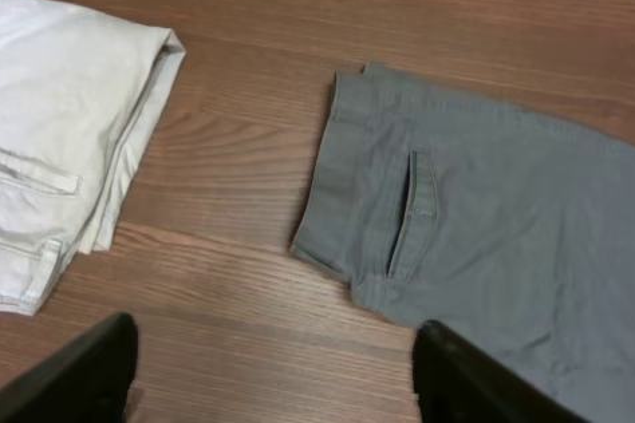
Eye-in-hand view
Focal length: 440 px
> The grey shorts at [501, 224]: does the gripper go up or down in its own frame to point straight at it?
down
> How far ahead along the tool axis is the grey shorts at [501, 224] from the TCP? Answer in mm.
277 millimeters
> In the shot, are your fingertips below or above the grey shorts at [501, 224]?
below
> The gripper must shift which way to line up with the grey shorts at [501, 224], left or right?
right
